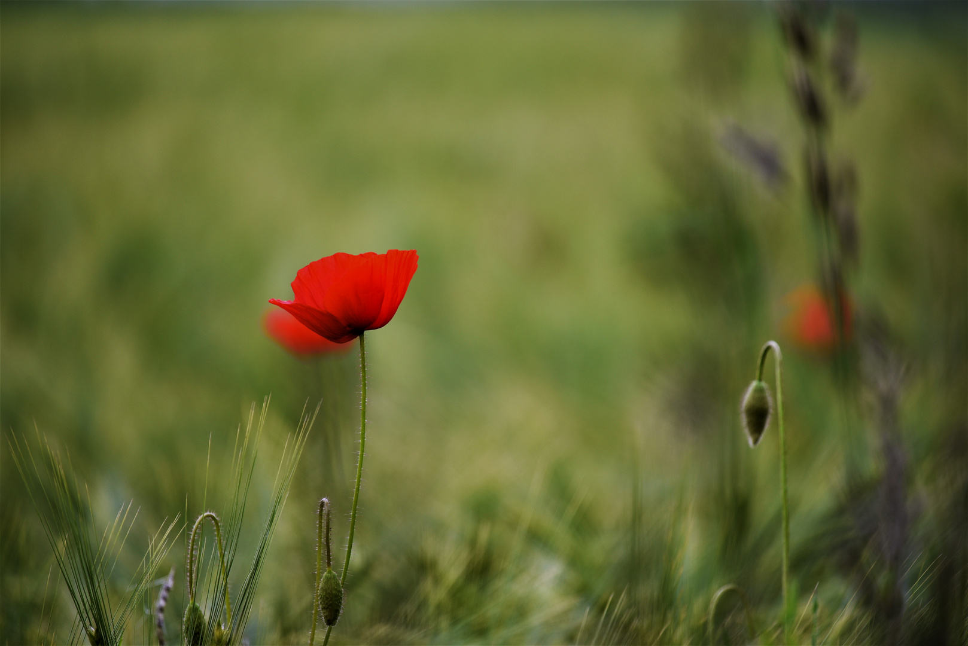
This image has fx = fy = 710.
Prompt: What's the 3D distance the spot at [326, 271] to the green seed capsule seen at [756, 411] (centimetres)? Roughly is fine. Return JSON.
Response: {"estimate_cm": 16}

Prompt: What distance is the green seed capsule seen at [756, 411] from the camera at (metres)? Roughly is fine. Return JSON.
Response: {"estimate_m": 0.26}

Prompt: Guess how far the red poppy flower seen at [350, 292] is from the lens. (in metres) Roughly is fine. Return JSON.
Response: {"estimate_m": 0.24}

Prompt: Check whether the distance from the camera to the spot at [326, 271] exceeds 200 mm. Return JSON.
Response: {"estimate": true}

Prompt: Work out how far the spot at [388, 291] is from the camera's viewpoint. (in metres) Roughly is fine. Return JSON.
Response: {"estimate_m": 0.25}

